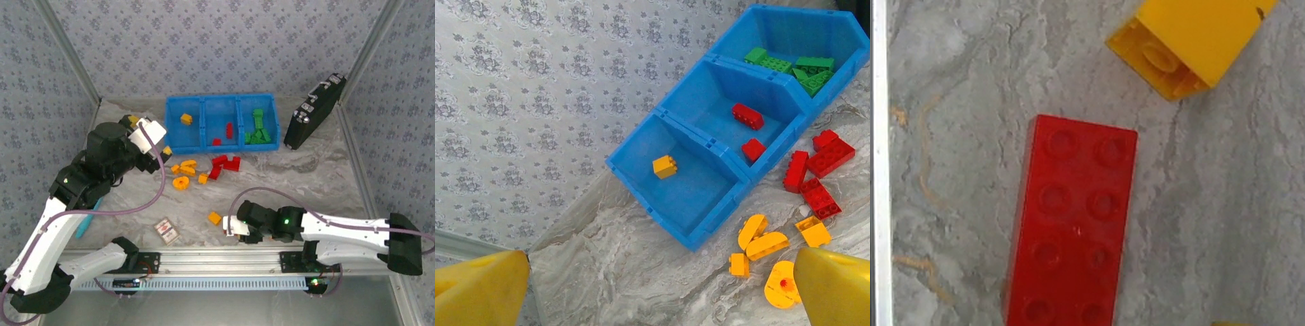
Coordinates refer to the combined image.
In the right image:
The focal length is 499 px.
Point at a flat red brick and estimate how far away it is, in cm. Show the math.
Location: (1070, 226)
Endpoints: (1017, 222), (1124, 236)
Span in pixels = sqrt((1124 - 1017)^2 + (236 - 222)^2) = 108 px
Real span: about 3.3 cm
Distance = focal length * real span / span in pixels = 499 * 3.3 / 108 = 15.2 cm
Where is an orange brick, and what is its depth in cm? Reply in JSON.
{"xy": [1193, 10], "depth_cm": 14.5}
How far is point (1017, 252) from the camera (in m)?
0.145
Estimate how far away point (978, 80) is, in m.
0.160
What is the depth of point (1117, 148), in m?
0.153
